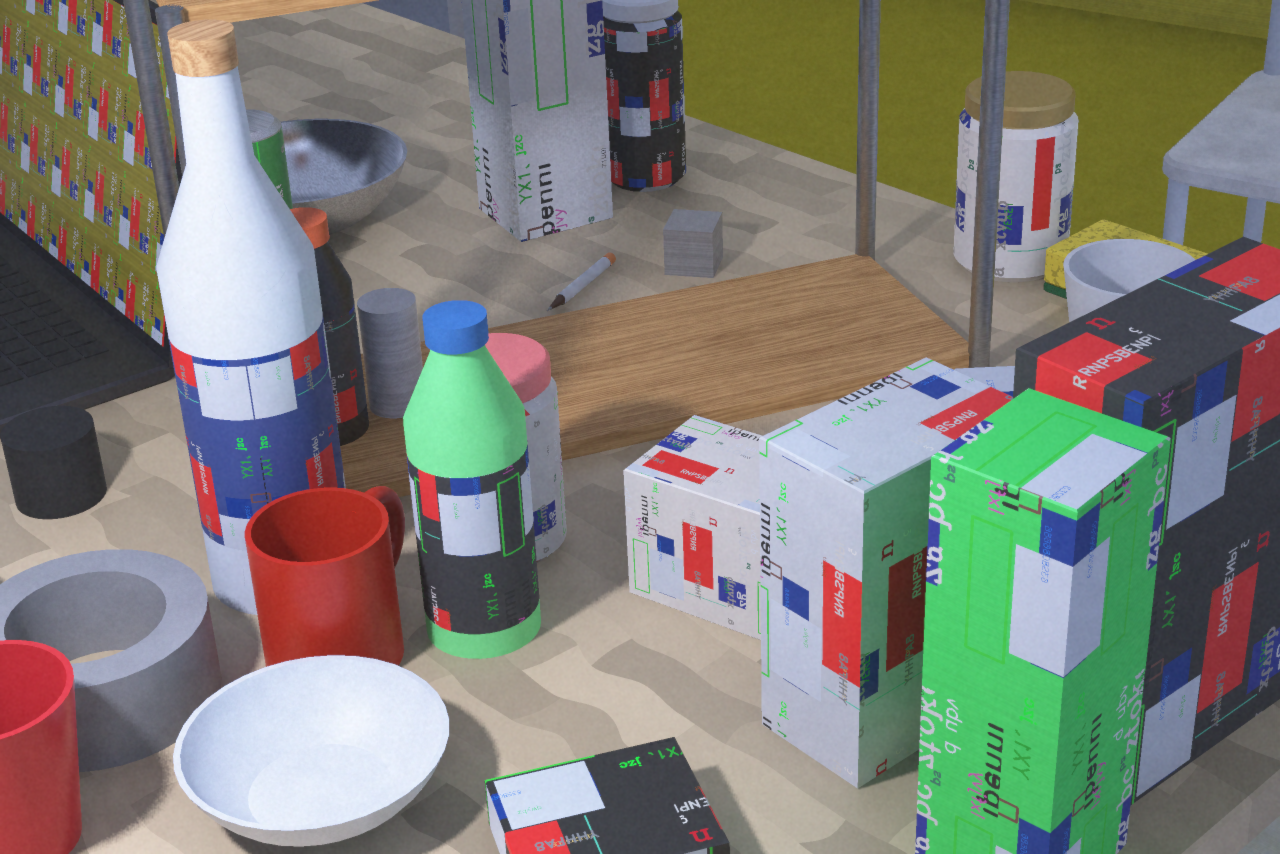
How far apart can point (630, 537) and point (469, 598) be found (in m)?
0.094

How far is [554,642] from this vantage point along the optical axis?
39.53 inches

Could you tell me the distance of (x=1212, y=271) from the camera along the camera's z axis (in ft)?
2.820

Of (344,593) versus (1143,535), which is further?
(344,593)

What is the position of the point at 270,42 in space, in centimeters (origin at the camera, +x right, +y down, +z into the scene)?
(-33.5, -34.9, 181.5)

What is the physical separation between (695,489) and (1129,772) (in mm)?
256

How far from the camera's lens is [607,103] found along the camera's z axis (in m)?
1.462

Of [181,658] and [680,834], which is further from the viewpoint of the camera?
[181,658]

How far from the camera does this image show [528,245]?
4.642 ft

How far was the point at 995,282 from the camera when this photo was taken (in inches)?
52.59

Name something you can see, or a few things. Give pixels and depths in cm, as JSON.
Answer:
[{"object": "bowl", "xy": [312, 749], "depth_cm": 93.2}, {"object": "cube", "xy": [693, 243], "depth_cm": 134.8}]

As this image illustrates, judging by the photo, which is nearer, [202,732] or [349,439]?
[202,732]

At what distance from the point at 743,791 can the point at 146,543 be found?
0.387m

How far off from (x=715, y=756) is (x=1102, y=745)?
7.62 inches

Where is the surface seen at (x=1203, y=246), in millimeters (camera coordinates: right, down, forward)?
(997, -319, 3537)

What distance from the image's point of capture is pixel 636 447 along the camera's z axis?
1167mm

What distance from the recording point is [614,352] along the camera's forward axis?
1.247 metres

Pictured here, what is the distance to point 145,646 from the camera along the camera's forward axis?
93.3 centimetres
